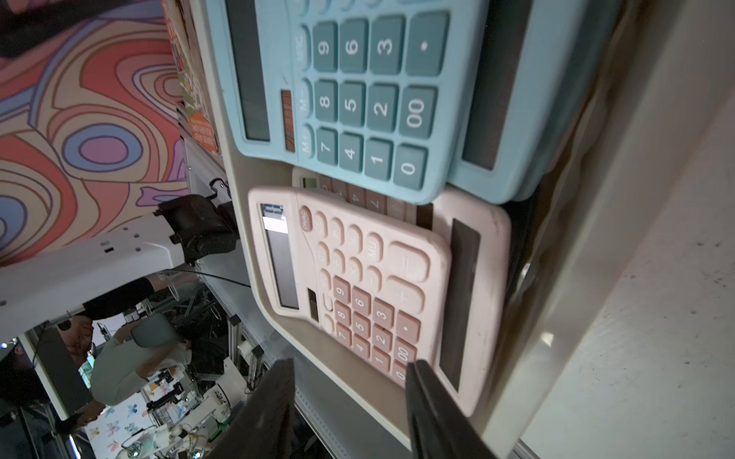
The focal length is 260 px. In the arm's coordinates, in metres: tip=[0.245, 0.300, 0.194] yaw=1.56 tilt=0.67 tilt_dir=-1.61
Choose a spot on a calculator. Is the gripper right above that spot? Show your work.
Calculator: pixel (348, 78)
Where the gripper would land: (425, 293)
Error right in the picture ≈ -0.049 m
Error up in the picture ≈ 0.094 m
Picture right, in the arm's axes = (cos(yaw), sin(yaw)) = (cos(1.56), sin(1.56)) = (0.011, 1.000)
Picture up, in the arm's axes = (-sin(yaw), cos(yaw)) = (-1.000, 0.011)
Move = error right × picture right + error up × picture up = -0.049 × (0.011, 1.000) + 0.094 × (-1.000, 0.011) = (-0.095, -0.048) m
Goal = tip + move = (0.245, 0.300) + (-0.095, -0.048) = (0.150, 0.252) m
Length of the move = √((-0.095)² + (-0.048)²) = 0.106 m
Lined up (within 0.02 m)? 0.106 ≥ 0.02, so no
